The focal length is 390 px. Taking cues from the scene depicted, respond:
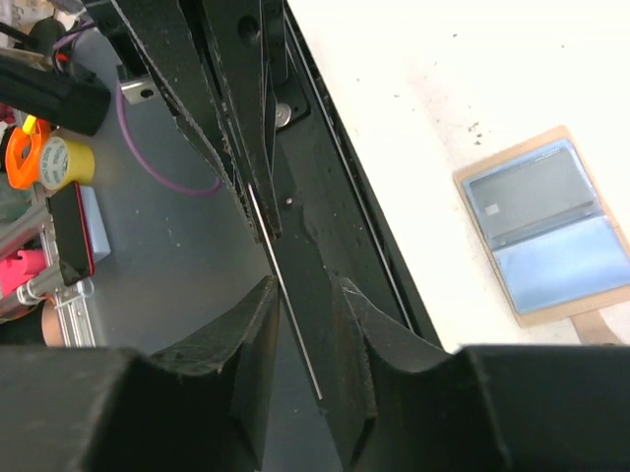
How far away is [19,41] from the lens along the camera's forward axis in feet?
2.237

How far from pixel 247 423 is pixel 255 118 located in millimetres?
106

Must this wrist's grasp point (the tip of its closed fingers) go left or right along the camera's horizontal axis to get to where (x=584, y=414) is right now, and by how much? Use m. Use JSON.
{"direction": "right", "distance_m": 0.025}

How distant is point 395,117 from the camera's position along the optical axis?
41.5 centimetres

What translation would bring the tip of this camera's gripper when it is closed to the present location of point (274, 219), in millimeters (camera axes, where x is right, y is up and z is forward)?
(-14, 25, 16)

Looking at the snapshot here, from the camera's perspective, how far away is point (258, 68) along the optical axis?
13.8cm

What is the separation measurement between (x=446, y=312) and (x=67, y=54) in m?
0.742

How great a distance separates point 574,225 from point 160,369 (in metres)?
0.382

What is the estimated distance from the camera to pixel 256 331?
3.50 inches

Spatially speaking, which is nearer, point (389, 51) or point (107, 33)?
point (107, 33)

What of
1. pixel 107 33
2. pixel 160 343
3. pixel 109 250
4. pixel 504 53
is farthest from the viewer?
pixel 109 250

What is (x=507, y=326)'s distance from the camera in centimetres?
36.0

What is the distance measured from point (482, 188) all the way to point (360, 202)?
12.6 centimetres

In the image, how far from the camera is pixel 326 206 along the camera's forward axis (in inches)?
17.67

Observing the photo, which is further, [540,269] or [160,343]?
[160,343]

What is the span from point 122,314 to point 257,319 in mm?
592

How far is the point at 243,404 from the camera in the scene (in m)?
0.074

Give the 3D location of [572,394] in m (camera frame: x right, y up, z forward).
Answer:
(0.022, -0.013, 0.032)

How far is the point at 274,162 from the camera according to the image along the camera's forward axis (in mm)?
481

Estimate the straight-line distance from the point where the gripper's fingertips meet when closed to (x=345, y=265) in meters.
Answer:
0.290

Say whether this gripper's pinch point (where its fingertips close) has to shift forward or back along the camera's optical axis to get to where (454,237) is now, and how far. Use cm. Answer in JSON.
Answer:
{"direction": "forward", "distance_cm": 23.6}

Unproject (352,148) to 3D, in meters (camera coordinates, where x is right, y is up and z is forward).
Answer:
(0.045, 0.097, 0.437)

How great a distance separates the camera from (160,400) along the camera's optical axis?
42 millimetres

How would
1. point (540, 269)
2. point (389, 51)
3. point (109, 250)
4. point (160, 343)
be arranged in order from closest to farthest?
point (540, 269) < point (389, 51) < point (160, 343) < point (109, 250)

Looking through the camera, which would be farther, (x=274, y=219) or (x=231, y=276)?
(x=231, y=276)

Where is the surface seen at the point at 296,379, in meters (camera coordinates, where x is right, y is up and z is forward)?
(-0.019, -0.172, 0.461)

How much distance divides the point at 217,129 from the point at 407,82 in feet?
1.059
